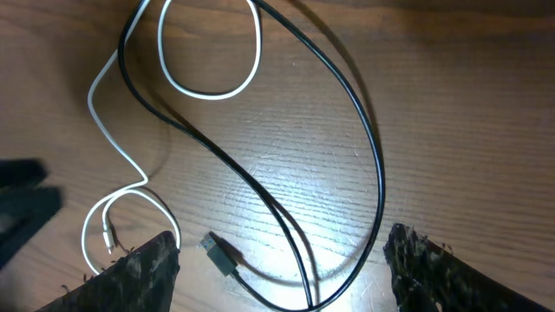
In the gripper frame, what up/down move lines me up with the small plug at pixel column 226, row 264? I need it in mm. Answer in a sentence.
The gripper's vertical error to the small plug at pixel column 226, row 264, expressed in its own frame, is 125 mm down.
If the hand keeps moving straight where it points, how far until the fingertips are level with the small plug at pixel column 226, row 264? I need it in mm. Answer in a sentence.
Along the gripper's pointing direction, the small plug at pixel column 226, row 264 lies ahead of the fingertips by 118 mm.
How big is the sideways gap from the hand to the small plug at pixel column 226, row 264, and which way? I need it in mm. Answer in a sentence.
Taken left-right from the claw, the small plug at pixel column 226, row 264 is located 44 mm to the left.
